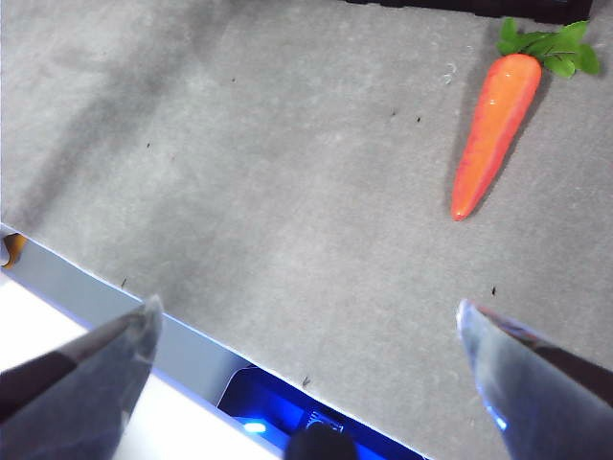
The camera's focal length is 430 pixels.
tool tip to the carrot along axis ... 9.4 inches
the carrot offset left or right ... Right by 6.1 inches
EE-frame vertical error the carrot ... Up by 2.4 inches
